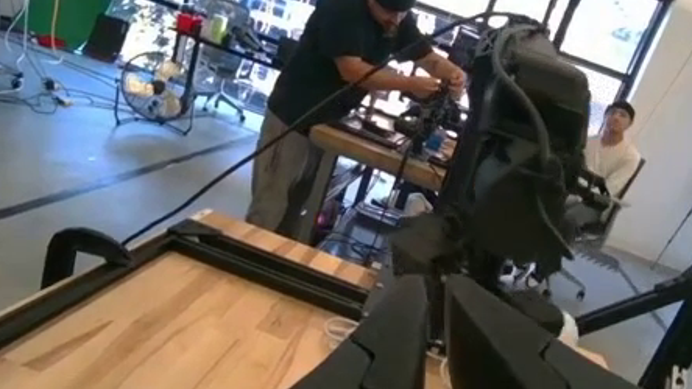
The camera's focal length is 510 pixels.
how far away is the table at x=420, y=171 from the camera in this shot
Its depth is about 1.904 m.
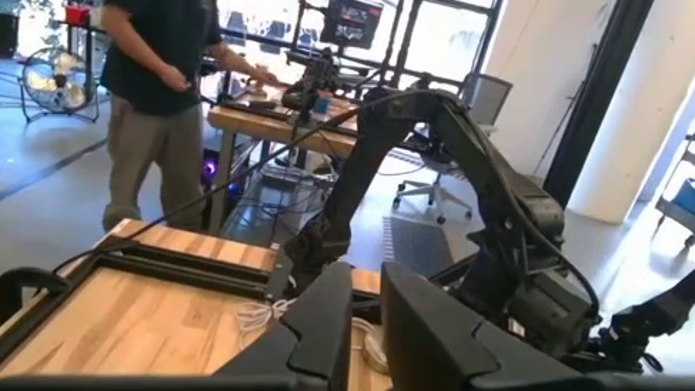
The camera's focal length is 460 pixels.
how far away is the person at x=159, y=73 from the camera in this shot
Its depth is about 1.604 m.
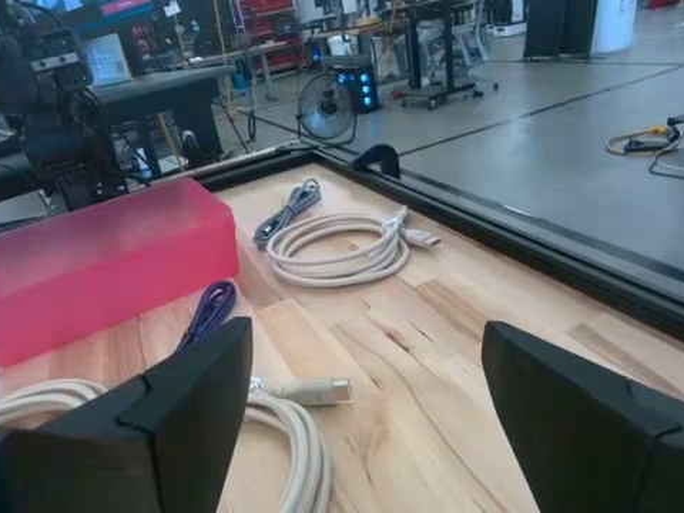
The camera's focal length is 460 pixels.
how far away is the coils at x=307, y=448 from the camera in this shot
Its depth is about 0.261 m.
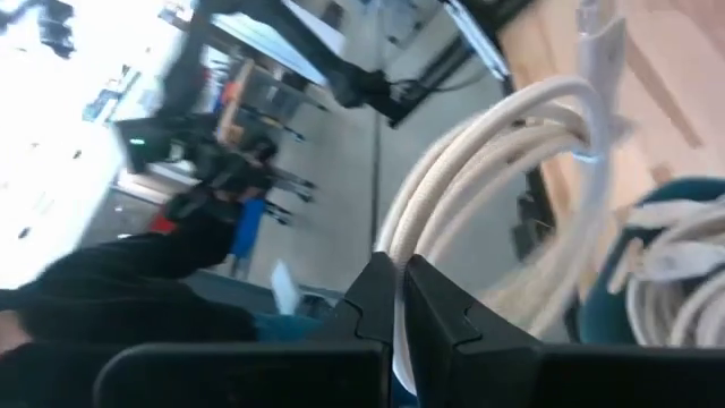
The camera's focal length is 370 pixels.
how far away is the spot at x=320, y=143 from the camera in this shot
Its depth is about 4.015 m.
